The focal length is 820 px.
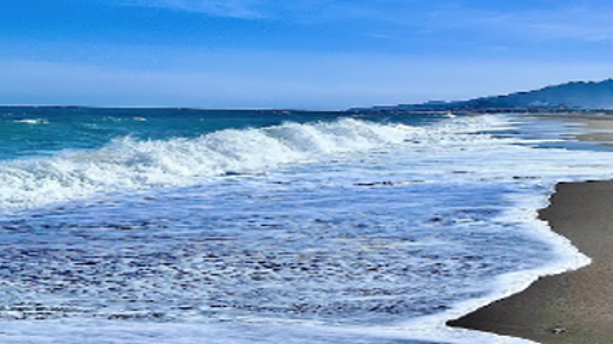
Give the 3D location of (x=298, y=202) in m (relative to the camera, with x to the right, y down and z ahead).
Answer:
(-0.13, 0.49, 13.44)

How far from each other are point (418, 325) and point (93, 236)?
5.45m

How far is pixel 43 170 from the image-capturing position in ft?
58.1

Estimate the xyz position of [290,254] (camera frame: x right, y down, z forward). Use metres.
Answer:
(-0.17, 0.85, 8.64)

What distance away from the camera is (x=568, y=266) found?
25.4 feet

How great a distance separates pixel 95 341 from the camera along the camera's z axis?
18.0ft

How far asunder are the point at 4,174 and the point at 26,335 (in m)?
11.8

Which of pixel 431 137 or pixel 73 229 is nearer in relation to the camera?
pixel 73 229

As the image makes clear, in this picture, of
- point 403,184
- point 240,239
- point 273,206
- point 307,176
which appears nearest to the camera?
point 240,239

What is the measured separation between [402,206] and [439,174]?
19.1ft

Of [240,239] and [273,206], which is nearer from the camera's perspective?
[240,239]

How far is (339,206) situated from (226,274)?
5.32 meters

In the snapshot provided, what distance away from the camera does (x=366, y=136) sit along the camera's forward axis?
144 feet

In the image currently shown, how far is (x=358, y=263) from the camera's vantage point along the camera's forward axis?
319 inches

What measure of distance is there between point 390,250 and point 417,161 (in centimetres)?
1477

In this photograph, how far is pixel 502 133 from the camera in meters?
46.1

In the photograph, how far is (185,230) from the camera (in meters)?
10.4

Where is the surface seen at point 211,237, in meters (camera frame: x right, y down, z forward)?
(-1.11, 0.77, 9.81)

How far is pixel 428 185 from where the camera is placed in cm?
1569

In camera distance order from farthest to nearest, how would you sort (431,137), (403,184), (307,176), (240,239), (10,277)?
1. (431,137)
2. (307,176)
3. (403,184)
4. (240,239)
5. (10,277)

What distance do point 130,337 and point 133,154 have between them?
17714 millimetres

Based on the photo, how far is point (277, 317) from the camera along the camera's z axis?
20.1 ft

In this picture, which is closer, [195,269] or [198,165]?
[195,269]
